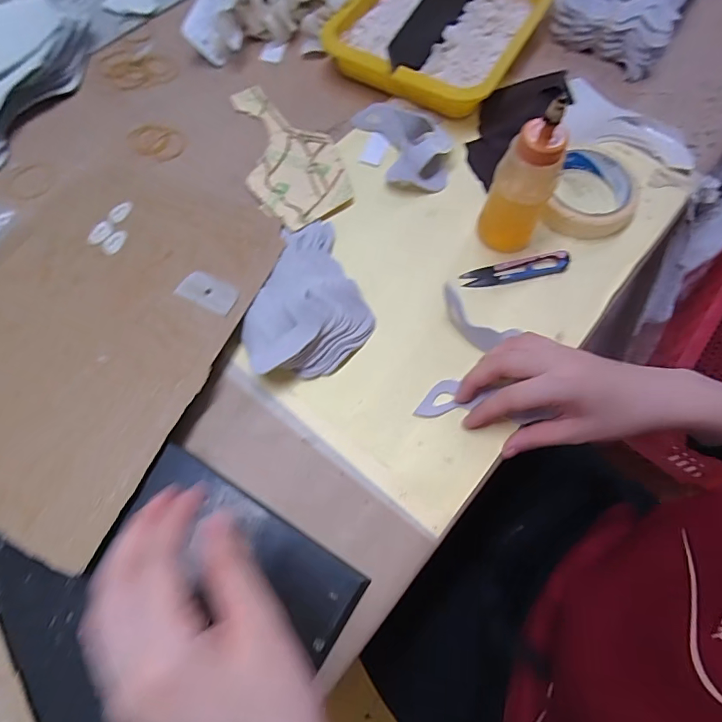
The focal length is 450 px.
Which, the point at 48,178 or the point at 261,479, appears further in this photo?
the point at 48,178

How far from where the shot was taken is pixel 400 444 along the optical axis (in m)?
0.353

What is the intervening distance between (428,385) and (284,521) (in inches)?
6.18

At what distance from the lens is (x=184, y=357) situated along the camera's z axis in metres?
0.356

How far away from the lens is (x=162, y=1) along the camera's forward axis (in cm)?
55.3

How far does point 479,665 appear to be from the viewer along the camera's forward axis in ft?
1.498

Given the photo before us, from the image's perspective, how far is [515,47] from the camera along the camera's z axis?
1.560 ft

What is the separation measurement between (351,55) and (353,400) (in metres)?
0.371

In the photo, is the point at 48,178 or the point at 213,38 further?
the point at 213,38

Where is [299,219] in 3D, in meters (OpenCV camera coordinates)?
(-0.059, -0.135, 0.425)

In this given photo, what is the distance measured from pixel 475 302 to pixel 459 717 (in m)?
0.412

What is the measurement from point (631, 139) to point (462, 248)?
9.38 inches

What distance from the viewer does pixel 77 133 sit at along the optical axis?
18.69 inches

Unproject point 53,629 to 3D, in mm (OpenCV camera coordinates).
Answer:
(-196, 171, 284)

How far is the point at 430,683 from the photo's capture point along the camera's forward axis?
459 millimetres

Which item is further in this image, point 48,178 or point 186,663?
point 48,178

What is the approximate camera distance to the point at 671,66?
50.2 cm

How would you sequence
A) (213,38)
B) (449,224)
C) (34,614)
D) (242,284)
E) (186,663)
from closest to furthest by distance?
(186,663) → (34,614) → (242,284) → (449,224) → (213,38)

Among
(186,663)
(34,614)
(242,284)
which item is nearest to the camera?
(186,663)

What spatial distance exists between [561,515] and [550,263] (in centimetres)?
26.4

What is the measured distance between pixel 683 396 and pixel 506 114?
331 millimetres

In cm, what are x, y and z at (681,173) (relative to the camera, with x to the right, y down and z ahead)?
(32.5, -19.0, 45.2)

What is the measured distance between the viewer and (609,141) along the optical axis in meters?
0.467
